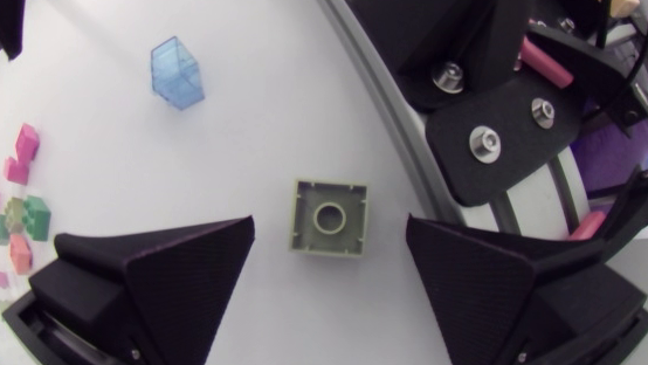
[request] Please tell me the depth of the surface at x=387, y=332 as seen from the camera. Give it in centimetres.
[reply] The surface at x=387, y=332 sits about 12 cm away.
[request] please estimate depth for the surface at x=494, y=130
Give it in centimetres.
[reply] It's about 9 cm away.
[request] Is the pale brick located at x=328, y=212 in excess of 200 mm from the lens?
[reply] nope
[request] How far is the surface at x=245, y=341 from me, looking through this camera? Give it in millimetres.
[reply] It's 124 mm away.
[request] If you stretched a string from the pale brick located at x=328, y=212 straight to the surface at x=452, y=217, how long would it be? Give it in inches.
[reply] 2 in or so.
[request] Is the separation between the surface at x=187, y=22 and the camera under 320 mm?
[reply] yep
